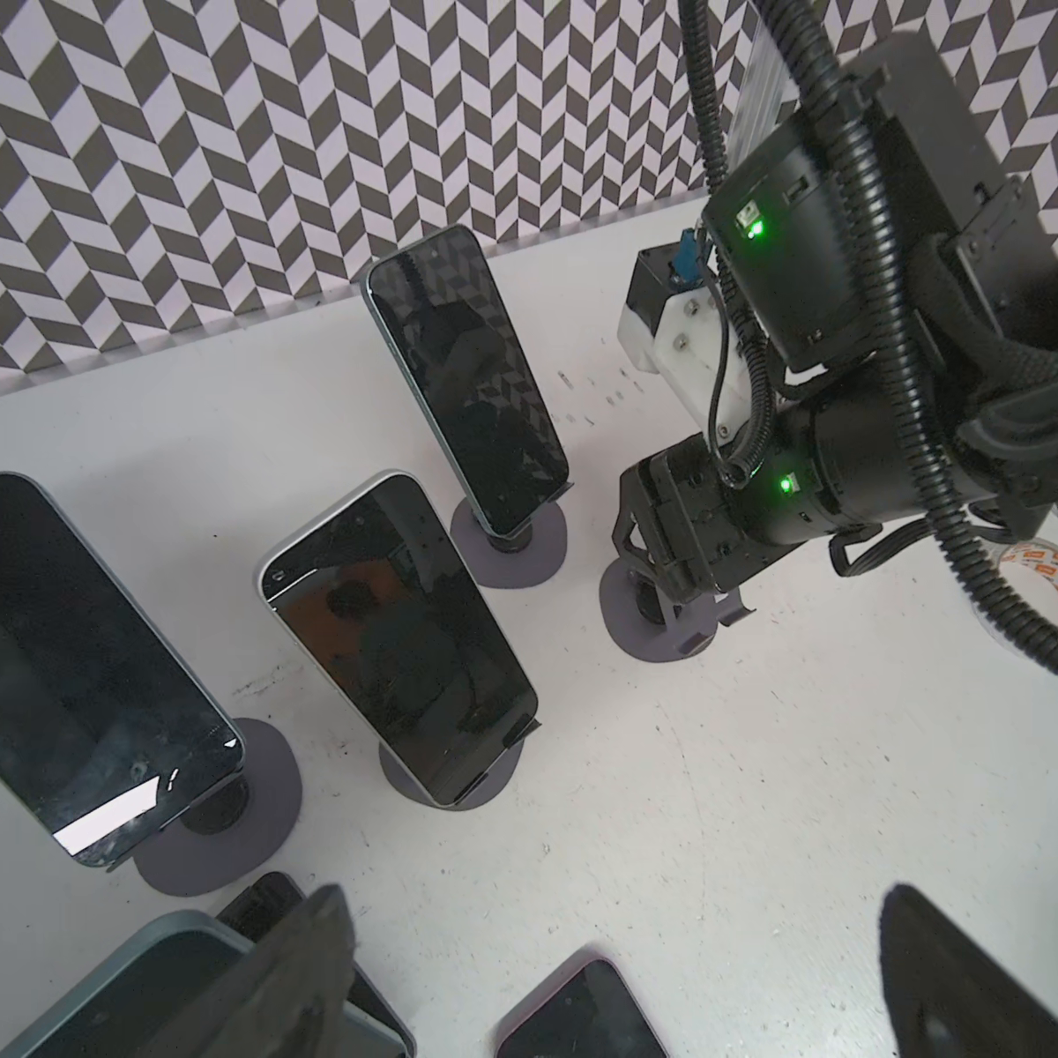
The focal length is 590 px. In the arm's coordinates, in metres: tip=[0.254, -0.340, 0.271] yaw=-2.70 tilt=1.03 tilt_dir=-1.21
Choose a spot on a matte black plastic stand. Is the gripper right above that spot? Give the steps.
Matte black plastic stand: at (230, 831)
Where the gripper would land: (535, 962)
Error right in the picture: about -0.166 m
Error up in the picture: about 0.056 m
Picture right, in the arm's axes = (cos(yaw), sin(yaw)) = (cos(-2.70), sin(-2.70)) = (-0.904, -0.427)
Picture up, in the arm's axes = (-sin(yaw), cos(yaw)) = (0.427, -0.904)
Move = error right * picture right + error up * picture up = -0.166 * (-0.904, -0.427) + 0.056 * (0.427, -0.904) = (0.174, 0.020) m
New position = tip + move = (0.254, -0.340) + (0.174, 0.020) = (0.428, -0.320) m
Length of the move = sqrt(0.174^2 + 0.020^2) = 0.175 m
Lined up (within 0.02 m)? 0.175 >= 0.02, so no
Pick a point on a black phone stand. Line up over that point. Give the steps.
Black phone stand: at (506, 563)
Where the gripper would land: (535, 962)
Error right in the picture: about -0.030 m
Error up in the picture: about 0.224 m
Picture right, in the arm's axes = (cos(yaw), sin(yaw)) = (cos(-2.70), sin(-2.70)) = (-0.904, -0.427)
Picture up, in the arm's axes = (-sin(yaw), cos(yaw)) = (0.427, -0.904)
Move = error right * picture right + error up * picture up = -0.030 * (-0.904, -0.427) + 0.224 * (0.427, -0.904) = (0.123, -0.190) m
New position = tip + move = (0.254, -0.340) + (0.123, -0.190) = (0.377, -0.530) m
Length of the move = sqrt(0.123^2 + (-0.190)^2) = 0.226 m
Lined up to begin with (within 0.02 m)? 0.226 >= 0.02, so no
